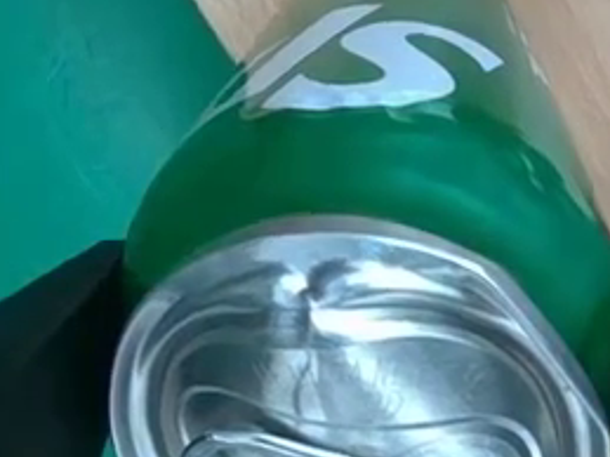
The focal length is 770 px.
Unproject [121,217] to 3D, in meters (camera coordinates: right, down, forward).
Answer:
(-0.059, -0.004, 0.250)

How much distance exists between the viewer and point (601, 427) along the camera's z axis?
0.08 metres

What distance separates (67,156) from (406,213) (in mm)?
190

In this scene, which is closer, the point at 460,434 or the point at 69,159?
the point at 460,434

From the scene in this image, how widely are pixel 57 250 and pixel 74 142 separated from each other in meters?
0.04

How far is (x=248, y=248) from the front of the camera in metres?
0.07

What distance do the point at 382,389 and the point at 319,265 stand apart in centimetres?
1.5

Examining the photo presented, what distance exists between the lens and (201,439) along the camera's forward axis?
82 millimetres

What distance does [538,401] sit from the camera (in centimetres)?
7.9

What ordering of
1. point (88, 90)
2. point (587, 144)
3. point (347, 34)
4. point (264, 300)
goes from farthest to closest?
point (88, 90), point (587, 144), point (347, 34), point (264, 300)

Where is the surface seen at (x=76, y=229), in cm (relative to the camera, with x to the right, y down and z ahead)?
(-7.4, 0.0, 25.1)

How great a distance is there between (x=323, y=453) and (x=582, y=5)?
0.15 metres

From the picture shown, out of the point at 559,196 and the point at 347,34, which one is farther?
the point at 347,34

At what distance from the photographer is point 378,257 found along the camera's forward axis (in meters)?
0.07

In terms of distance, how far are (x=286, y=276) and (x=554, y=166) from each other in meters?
0.04

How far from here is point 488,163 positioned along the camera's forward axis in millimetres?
82

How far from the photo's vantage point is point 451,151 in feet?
0.27

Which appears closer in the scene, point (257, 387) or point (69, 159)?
point (257, 387)

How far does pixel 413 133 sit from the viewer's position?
8.3 centimetres

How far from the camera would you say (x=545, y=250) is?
8.1cm

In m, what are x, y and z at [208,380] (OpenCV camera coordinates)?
(-0.010, 0.015, 0.081)

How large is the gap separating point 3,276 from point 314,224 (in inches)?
8.18

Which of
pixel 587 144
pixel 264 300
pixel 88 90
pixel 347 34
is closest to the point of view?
pixel 264 300
